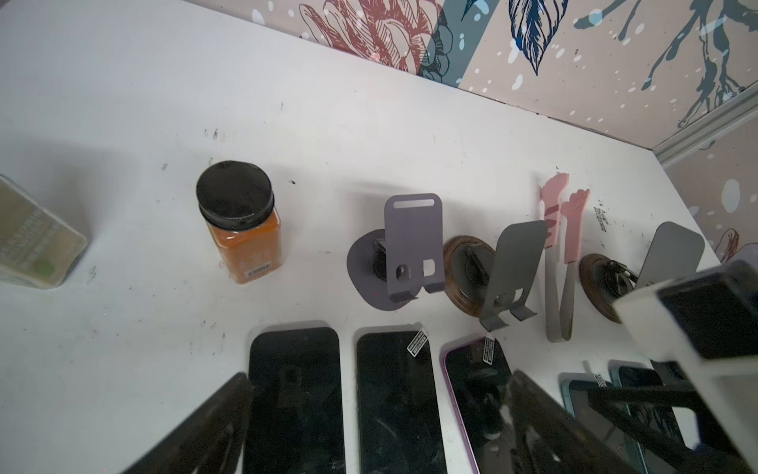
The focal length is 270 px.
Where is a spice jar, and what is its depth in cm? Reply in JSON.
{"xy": [235, 194], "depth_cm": 16.2}
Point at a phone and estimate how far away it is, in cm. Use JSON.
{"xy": [398, 413], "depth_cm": 22.7}
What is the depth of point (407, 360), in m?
0.246
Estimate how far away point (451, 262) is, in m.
0.305
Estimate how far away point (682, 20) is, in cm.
44.4
